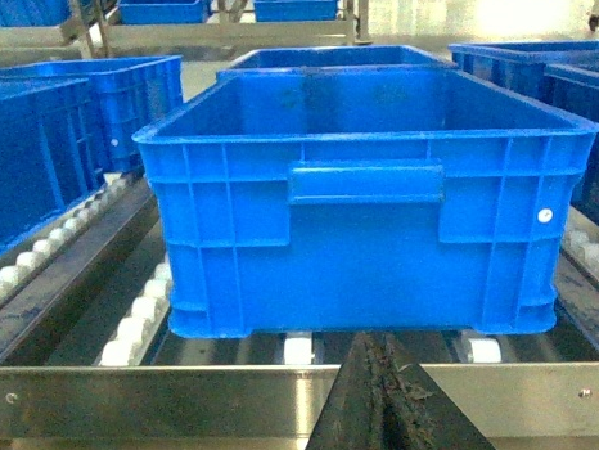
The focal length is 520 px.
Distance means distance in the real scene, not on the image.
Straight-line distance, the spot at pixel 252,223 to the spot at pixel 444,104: 47.1 centimetres.
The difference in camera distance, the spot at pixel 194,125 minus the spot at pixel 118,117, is -35.1 centimetres.
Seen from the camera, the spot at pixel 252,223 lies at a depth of 37.1 centimetres.
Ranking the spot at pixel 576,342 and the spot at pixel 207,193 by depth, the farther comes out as the spot at pixel 576,342.
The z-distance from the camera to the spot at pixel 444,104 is 74.0 centimetres.
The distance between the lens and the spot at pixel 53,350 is 44.0 centimetres.
